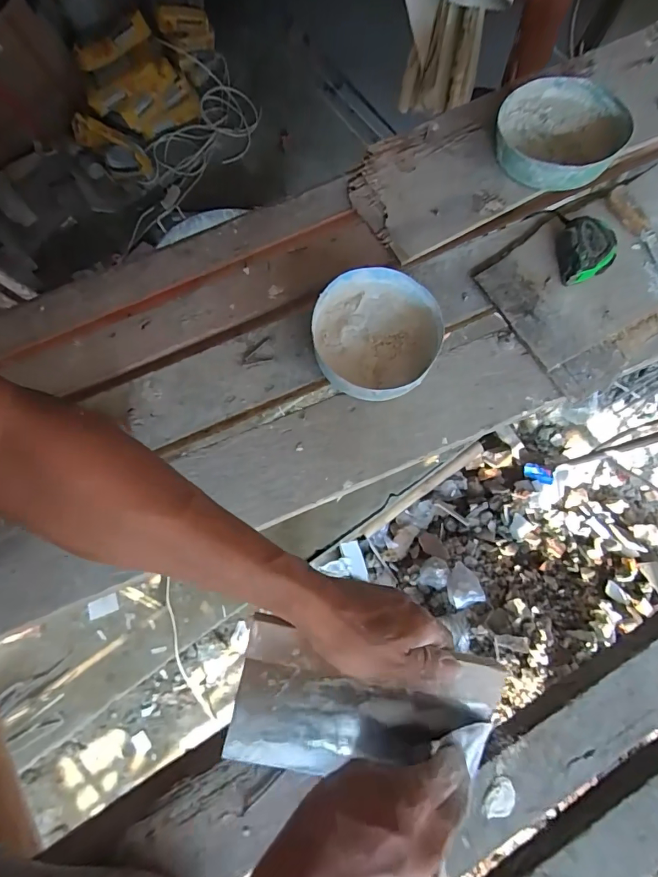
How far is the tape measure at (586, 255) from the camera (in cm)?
58.7
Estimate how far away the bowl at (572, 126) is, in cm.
62.7
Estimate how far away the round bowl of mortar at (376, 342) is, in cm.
55.2
